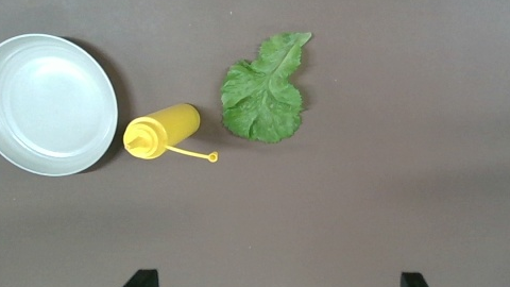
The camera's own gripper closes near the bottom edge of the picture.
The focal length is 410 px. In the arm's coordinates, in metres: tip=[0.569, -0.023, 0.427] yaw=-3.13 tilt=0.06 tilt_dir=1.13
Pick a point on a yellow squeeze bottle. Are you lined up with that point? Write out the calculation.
Yellow squeeze bottle: at (151, 135)
Spot straight below the gripper: (308, 122)
Error right in the picture: about -0.165 m
Error up in the picture: about 0.011 m, after correcting for the viewing angle (in raw pixels, the point is below the landing spot)
Picture right, in the arm's axes = (cos(yaw), sin(yaw)) = (cos(-3.13), sin(-3.13)) = (-1.000, -0.012)
Picture up, in the arm's axes = (-sin(yaw), cos(yaw)) = (0.012, -1.000)
Move = error right * picture right + error up * picture up = -0.165 * (-1.000, -0.012) + 0.011 * (0.012, -1.000) = (0.165, -0.009) m
Target = tip + move = (0.569, -0.023) + (0.165, -0.009) = (0.734, -0.032) m
Length of the move = sqrt(0.165^2 + (-0.009)^2) = 0.165 m
Lined up (within 0.02 m)? 0.165 >= 0.02, so no
